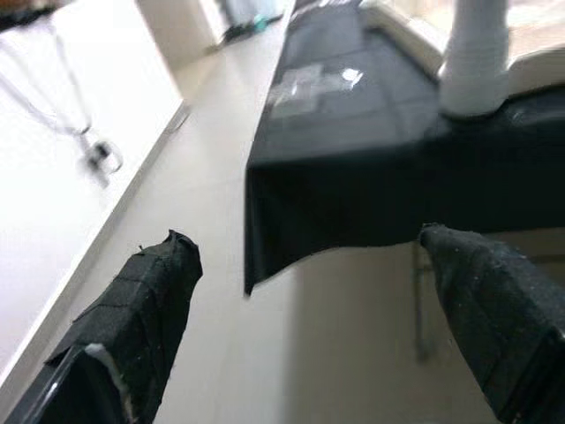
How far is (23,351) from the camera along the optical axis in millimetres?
1136

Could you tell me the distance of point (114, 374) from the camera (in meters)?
0.062

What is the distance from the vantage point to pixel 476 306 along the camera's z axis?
7.9cm

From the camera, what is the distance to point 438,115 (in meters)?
0.339

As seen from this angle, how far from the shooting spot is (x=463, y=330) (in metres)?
0.085

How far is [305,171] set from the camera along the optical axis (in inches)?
12.90

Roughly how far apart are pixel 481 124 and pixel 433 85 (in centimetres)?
10.1

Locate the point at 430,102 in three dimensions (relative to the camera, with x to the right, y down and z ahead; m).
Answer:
(0.142, -0.112, 0.362)

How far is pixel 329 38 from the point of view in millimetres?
598

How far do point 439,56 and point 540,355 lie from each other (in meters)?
0.399

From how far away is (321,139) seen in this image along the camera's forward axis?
0.356 meters

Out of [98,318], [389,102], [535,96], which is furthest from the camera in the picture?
[389,102]

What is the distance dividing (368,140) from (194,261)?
0.270 meters

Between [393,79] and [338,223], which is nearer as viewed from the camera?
[338,223]

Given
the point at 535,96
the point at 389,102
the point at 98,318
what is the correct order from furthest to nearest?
the point at 389,102 > the point at 535,96 > the point at 98,318

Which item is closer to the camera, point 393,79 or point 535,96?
point 535,96

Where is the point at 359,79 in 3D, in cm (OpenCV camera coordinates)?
(8.8, -16.6, 44.5)

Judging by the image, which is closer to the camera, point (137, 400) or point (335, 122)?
point (137, 400)

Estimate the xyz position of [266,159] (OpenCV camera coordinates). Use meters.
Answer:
(-0.021, -0.053, 0.346)

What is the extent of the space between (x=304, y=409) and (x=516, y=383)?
2.905ft

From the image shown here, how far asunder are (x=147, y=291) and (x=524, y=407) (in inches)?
2.91

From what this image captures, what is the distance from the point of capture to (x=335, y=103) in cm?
40.9
